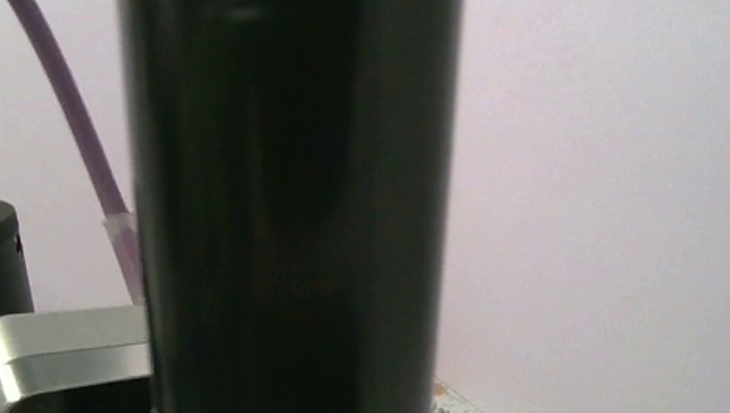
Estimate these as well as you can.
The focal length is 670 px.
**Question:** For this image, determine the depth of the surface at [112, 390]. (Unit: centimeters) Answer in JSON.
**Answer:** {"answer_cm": 14.6}

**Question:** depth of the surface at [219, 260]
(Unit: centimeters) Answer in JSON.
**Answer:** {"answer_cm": 5.3}

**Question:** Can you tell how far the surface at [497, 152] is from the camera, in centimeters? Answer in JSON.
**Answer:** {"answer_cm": 63.6}

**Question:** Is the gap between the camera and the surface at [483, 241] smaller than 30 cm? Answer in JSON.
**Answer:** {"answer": false}

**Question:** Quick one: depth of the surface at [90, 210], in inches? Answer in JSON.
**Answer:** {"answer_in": 22.8}

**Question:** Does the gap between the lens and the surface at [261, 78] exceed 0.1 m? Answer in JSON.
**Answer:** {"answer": false}

